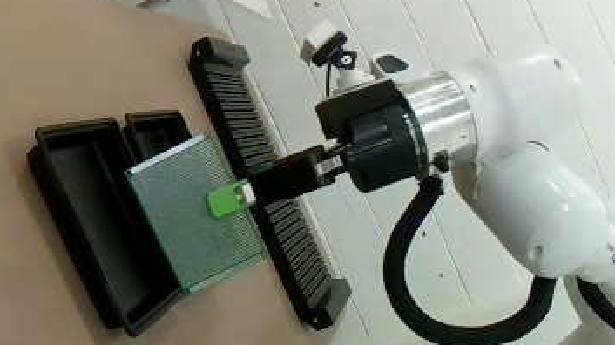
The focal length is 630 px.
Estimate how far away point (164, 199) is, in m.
0.51
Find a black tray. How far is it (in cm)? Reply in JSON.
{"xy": [79, 162], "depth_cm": 56.0}
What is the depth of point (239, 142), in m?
0.95
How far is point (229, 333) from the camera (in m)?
0.72
